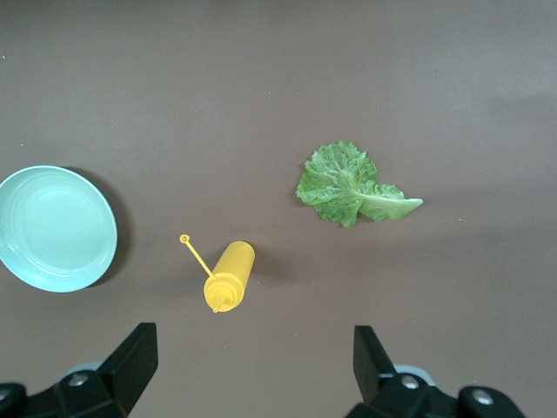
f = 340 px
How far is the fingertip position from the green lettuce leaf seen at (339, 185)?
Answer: approximately 35.5 cm
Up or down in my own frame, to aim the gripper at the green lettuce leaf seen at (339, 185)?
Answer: up
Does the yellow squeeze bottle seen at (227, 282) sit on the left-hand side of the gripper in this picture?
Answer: yep
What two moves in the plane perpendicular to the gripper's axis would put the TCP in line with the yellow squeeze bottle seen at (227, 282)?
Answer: left: 4.8 cm; down: 4.8 cm
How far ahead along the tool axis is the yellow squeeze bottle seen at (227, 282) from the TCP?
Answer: approximately 21.7 cm
